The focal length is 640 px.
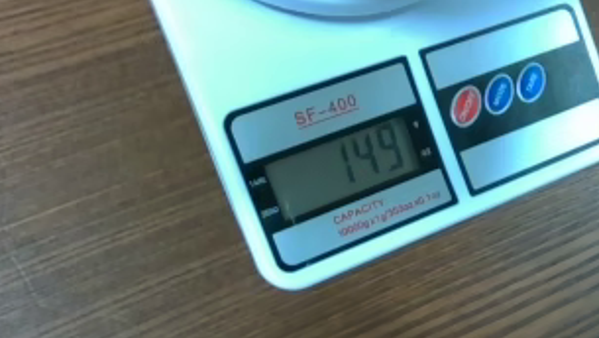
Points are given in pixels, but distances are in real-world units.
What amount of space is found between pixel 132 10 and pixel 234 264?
9.6 cm

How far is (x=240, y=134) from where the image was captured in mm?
212

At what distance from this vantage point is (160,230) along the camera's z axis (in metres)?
0.22

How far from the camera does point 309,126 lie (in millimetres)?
216

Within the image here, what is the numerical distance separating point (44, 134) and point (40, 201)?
22mm

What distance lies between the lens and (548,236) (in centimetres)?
23.9

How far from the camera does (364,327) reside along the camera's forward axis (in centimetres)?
22.4

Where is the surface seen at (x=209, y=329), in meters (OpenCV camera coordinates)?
(-0.030, 0.054, 0.218)

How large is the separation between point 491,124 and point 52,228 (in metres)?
0.15

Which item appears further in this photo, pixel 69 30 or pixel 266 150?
pixel 69 30

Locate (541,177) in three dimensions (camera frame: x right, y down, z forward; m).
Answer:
(0.090, 0.003, 0.229)

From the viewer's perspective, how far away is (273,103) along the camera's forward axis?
215 mm

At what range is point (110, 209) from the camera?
0.22 metres

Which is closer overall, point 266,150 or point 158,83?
point 266,150

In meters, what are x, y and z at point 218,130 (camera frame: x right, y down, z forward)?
(-0.025, -0.012, 0.212)

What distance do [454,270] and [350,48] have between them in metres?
0.09

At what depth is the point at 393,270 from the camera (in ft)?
0.75

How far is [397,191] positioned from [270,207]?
0.145 feet

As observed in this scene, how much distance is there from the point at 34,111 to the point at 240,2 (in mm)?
77

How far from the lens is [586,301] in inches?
9.25

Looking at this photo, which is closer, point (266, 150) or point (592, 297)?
point (266, 150)
